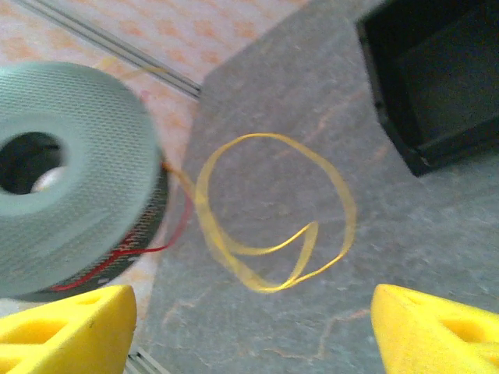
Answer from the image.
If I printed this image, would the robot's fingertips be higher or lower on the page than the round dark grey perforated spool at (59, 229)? Lower
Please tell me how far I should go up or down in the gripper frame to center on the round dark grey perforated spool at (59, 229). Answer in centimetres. Down by 4.9 cm
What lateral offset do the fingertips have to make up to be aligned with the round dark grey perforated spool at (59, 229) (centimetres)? Left by 13.6 cm
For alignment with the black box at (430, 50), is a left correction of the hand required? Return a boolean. False
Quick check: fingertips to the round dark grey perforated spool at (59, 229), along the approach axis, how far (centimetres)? 10.8 cm
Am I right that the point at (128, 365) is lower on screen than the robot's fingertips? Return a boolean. True
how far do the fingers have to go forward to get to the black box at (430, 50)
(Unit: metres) 0.304 m
